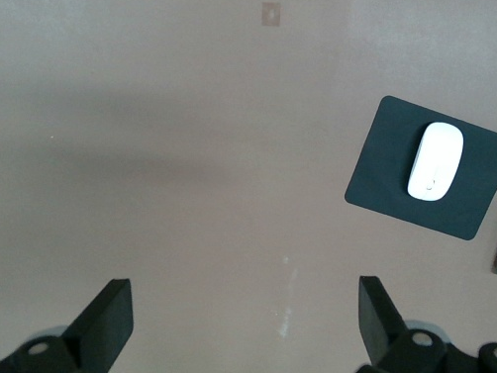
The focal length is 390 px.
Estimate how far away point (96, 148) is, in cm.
53.5
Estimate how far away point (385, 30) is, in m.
0.51
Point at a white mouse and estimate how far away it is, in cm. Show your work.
Pixel: (439, 155)
Opposite edges: (424, 200), (448, 124)
Size in the image = √((448 − 424)² + (200 − 124)²) = 80 px
Physical size ≈ 11.0 cm
Depth = focal length × physical size ÷ size in the image = 390 × 11.0 ÷ 80 = 53.6 cm
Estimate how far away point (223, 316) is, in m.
0.59
